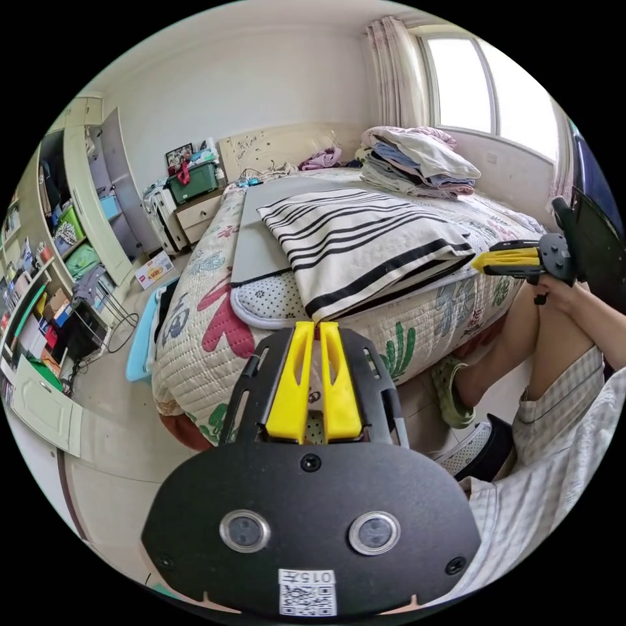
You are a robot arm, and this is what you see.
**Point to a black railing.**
no black railing in view

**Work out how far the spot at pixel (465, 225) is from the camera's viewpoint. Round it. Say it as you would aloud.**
eighteen inches

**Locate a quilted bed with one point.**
(195, 326)

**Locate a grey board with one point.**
(261, 241)

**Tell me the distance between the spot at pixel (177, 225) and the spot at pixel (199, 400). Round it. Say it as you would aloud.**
one hundred one inches

